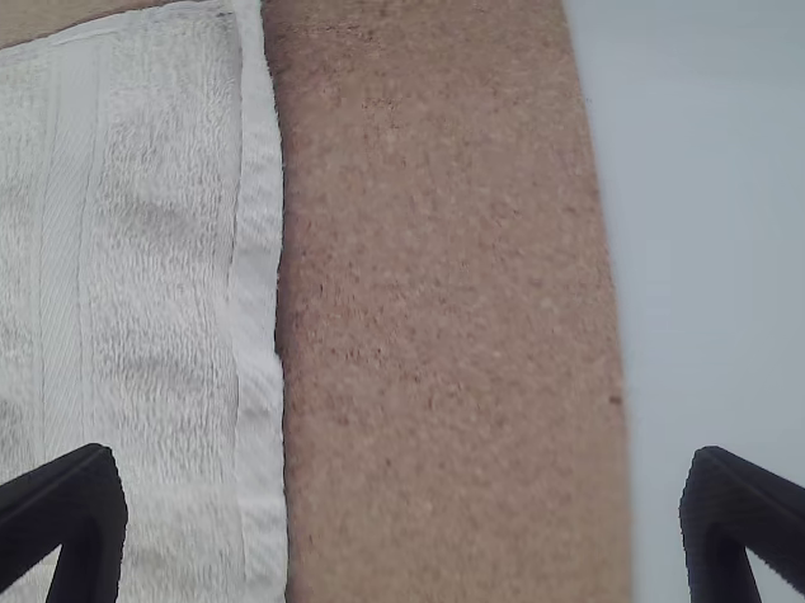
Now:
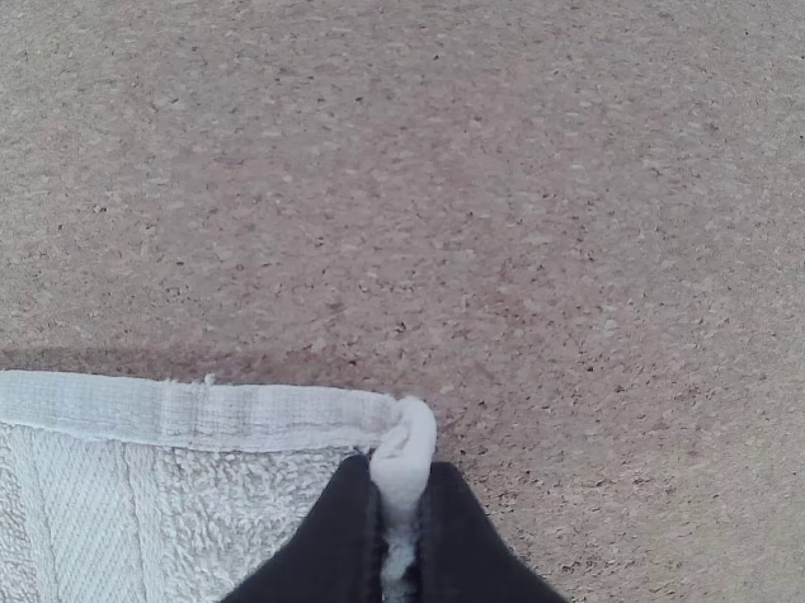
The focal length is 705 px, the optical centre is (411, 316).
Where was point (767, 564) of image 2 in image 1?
[458, 88]
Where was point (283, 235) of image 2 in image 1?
out of view
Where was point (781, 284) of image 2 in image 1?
out of view
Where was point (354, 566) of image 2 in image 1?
on the gripper
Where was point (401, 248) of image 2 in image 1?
out of view
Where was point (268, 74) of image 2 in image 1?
out of view
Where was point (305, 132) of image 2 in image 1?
out of view
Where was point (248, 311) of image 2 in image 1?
out of view
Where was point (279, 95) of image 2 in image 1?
out of view
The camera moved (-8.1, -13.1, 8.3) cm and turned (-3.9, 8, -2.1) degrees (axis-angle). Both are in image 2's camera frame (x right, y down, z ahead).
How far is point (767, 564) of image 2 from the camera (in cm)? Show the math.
Match in image 1: (458, 88)
Lens distortion: too large to triangulate
Depth by eye ~ 11.3 cm
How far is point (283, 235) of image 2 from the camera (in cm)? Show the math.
Match in image 1: out of view, so can't triangulate
Depth by eye ~ 10.5 cm
